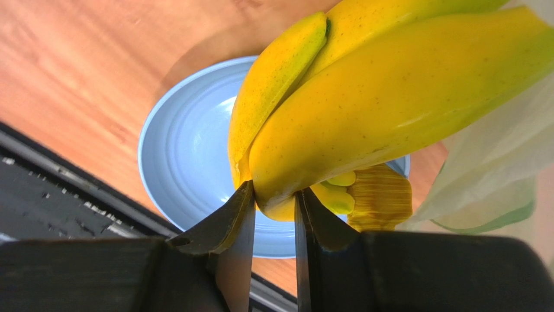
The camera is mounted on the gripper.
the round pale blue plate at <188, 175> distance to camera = 0.236 m
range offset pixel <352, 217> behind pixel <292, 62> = 0.077 m
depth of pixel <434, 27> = 0.079 m
